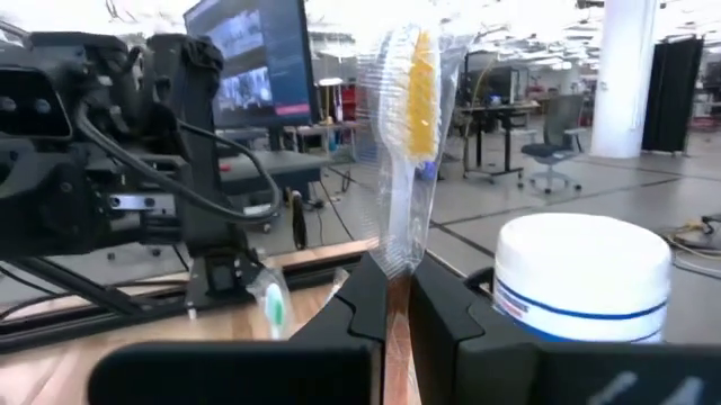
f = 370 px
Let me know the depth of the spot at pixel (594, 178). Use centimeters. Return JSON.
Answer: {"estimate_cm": 481.4}
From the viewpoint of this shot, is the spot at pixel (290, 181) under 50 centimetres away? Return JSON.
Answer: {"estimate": false}
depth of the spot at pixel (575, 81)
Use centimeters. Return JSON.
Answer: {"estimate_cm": 548.5}
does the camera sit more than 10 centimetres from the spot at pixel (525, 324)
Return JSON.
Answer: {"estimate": true}
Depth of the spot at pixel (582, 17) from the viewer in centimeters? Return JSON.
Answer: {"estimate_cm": 524.0}
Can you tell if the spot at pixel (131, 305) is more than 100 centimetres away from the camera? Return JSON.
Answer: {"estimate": false}
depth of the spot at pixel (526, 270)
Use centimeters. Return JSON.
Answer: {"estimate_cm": 24.0}
